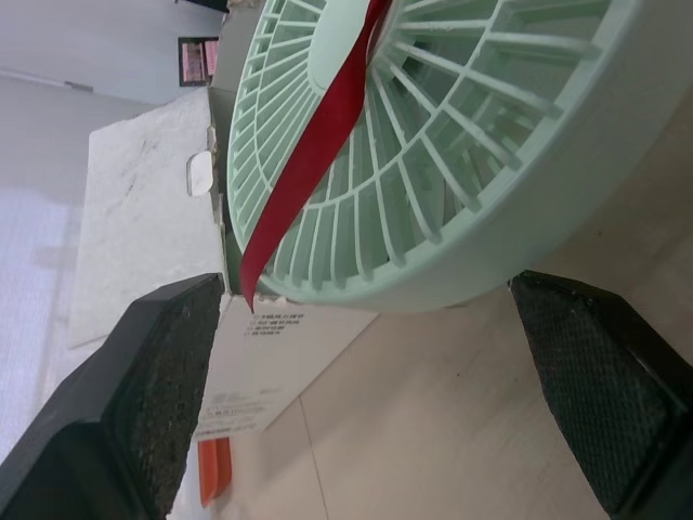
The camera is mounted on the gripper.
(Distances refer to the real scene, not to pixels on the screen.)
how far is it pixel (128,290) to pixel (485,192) Around 16.9 centimetres, point to point.
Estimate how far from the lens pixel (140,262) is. It's 19.0 centimetres away.
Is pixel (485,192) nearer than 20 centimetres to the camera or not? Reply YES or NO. YES
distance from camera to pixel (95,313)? That's 18.7 centimetres.
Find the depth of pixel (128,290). Looks like 18.5 centimetres.
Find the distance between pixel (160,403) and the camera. Around 6.6 centimetres.
